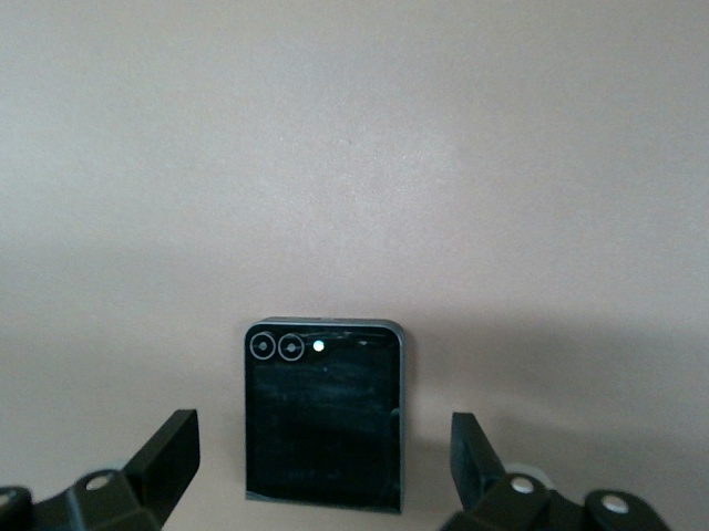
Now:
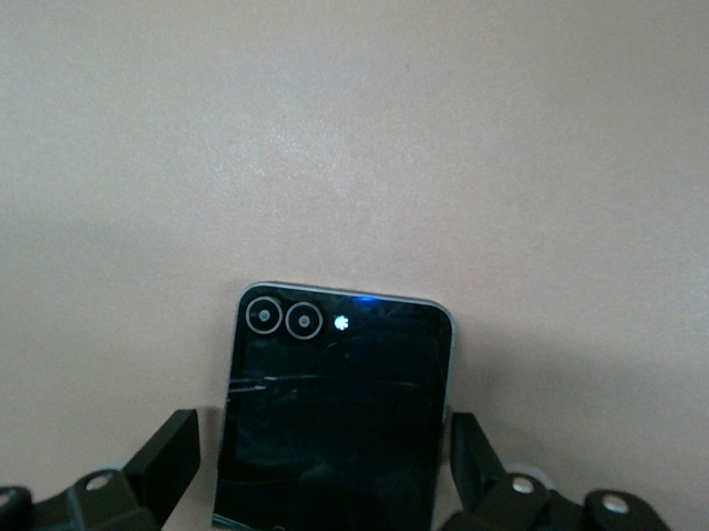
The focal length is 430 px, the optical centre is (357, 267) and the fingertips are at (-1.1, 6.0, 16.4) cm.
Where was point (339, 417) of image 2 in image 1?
[325, 416]
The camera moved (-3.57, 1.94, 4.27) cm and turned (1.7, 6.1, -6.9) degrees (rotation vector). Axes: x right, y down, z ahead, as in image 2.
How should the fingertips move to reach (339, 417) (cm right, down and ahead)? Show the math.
Match in image 1: (325, 416)
Lens distortion: small
Corrected for the turn = (325, 416) rotated by (-1.7, -6.1, 6.9) degrees = (259, 425)
Shift in x = 259 - 339 = -80 px
Pixels from centre = 259 - 357 = -98 px
Depth = (focal length × move right - pixels from centre × move ahead) / shift = (430 × (-3.57) - (-98) × 4.27) / (-80) = (-1535.1 - (-418.46)) / (-80) = -1116.64 / (-80) = 14.0 cm
Right of the camera = (x - centre x) × depth / focal length = (339 - 357) × 14.0 / 430 = -0.6 cm
Down from the camera = (y - centre y) × depth / focal length = (417 - 267) × 14.0 / 430 = 4.9 cm
Offset = (right, down, depth) - fingertips = (-0.6, 4.9, 14.0) - (-1.1, 6.0, 16.4) = (0.5, -1.1, -2.4) cm
Would the fingertips close on that exact spot? maybe
